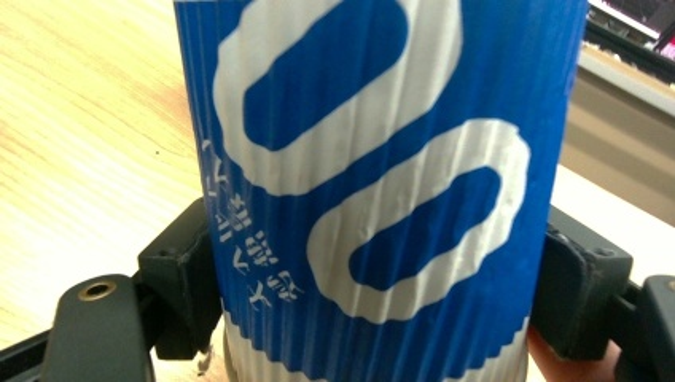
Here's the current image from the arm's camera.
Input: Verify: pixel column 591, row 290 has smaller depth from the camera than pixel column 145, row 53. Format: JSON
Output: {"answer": true}
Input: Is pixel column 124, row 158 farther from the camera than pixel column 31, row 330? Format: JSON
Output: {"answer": true}
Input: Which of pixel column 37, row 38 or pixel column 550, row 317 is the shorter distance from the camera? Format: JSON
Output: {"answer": "pixel column 550, row 317"}
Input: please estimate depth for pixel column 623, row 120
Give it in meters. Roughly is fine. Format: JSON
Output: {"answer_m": 1.27}
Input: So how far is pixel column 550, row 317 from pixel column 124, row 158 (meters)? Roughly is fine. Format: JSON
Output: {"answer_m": 0.20}
